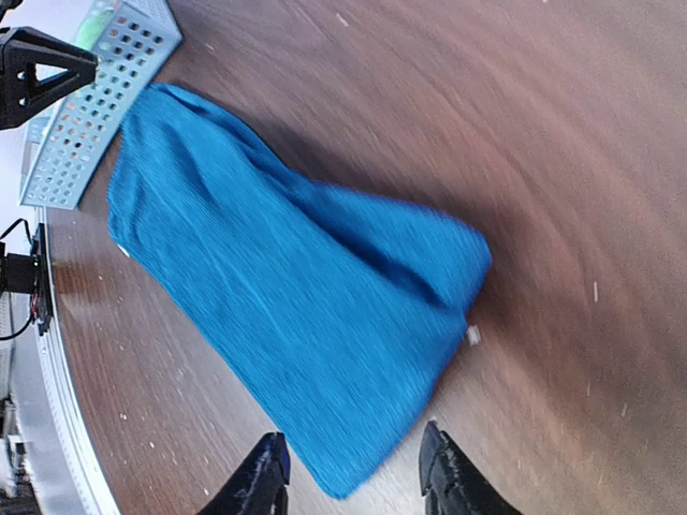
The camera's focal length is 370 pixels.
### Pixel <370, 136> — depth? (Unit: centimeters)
I'd estimate 18 cm.

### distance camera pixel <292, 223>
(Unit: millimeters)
About 177 mm from the camera.

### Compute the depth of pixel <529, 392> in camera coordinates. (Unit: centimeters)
About 13 cm.

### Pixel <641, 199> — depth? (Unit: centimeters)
11 cm, roughly.

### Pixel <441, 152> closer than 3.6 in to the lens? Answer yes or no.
no

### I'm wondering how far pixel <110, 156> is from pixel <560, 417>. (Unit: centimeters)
Roughly 46 cm.

